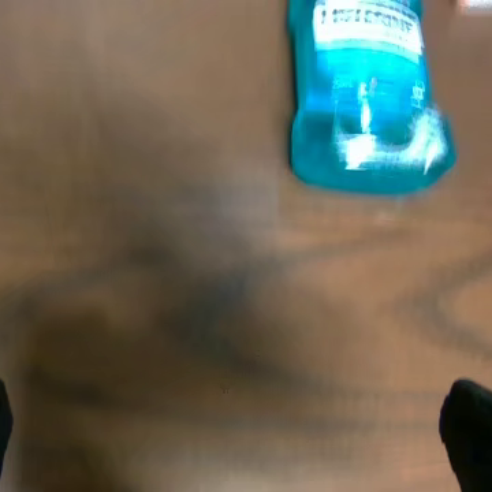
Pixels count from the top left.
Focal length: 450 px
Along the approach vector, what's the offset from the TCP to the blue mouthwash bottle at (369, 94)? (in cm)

14.8 cm from the fingertips.

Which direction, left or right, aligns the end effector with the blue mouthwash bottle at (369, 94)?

I'd say right.

